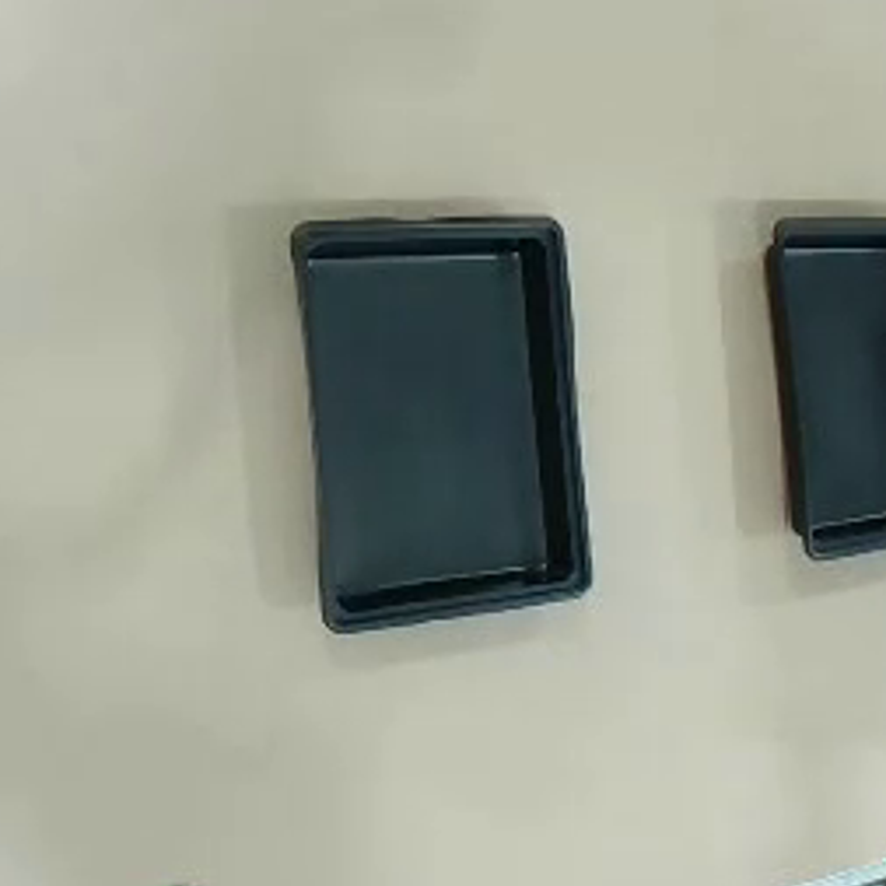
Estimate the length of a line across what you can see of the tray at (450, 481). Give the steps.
Physical span ~ 18.8 cm
Edge pixels: (426, 224), (457, 614)
Span in the image = sqrt((457 - 426)**2 + (614 - 224)**2) = 391 px
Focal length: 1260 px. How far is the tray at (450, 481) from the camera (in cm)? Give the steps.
Depth = focal length * physical span / span in the image = 1260 * 18.8 / 391 = 60.6 cm
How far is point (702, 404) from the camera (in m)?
0.687
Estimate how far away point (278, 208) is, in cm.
58.4
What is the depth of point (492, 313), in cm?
63.1
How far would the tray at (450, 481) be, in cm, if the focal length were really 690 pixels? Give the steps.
Depth = focal length * physical span / span in the image = 690 * 18.8 / 391 = 33.2 cm
